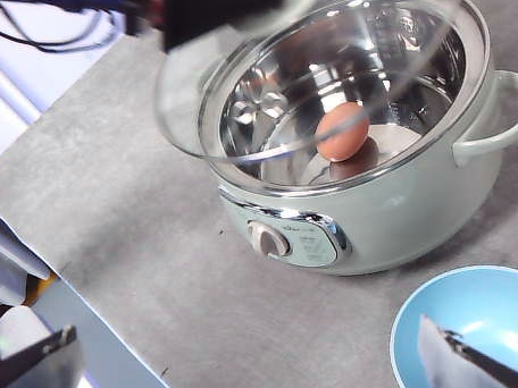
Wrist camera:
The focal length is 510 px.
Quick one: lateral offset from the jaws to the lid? Roughly 1.4 in to the right.
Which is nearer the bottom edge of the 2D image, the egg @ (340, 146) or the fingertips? The fingertips are closer to the bottom edge than the egg @ (340, 146).
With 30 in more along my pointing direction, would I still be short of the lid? No
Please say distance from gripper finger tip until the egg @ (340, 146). Close to 13.4 in.
